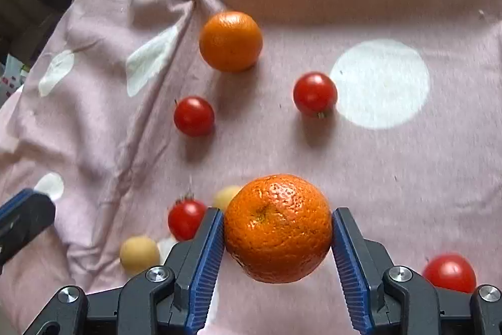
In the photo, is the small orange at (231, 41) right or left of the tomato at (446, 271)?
left
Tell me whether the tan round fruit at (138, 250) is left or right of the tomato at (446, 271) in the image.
left
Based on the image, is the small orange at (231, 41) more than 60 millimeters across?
no
